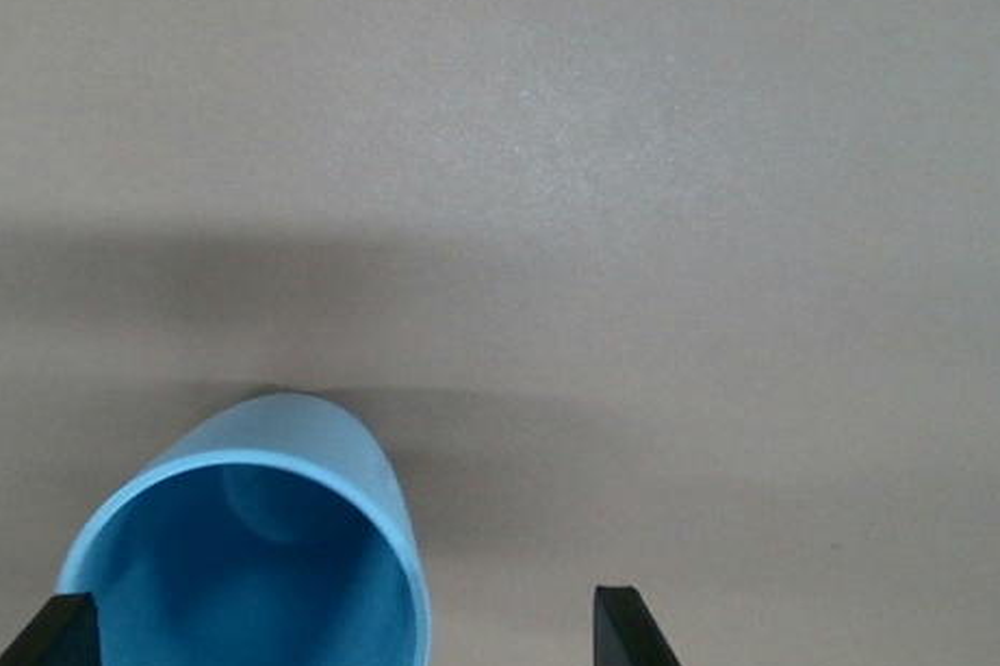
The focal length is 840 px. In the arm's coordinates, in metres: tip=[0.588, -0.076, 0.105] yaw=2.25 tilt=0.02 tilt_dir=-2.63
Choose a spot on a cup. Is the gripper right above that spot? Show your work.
Cup: at (250, 569)
Going straight down, the gripper lands at: (365, 449)
Error right in the picture ≈ -0.034 m
Error up in the picture ≈ -0.030 m
Picture right, in the arm's axes = (cos(yaw), sin(yaw)) = (cos(2.25), sin(2.25)) = (-0.628, 0.778)
Picture up, in the arm's axes = (-sin(yaw), cos(yaw)) = (-0.778, -0.628)
Move = error right × picture right + error up × picture up = -0.034 × (-0.628, 0.778) + (-0.030) × (-0.778, -0.628) = (0.045, -0.008) m
New position = tip + move = (0.588, -0.076) + (0.045, -0.008) = (0.633, -0.084) m
Distance to move = √(0.045² + (-0.008)²) = 0.046 m
Lined up (within 0.02 m)? 0.046 ≥ 0.02, so no
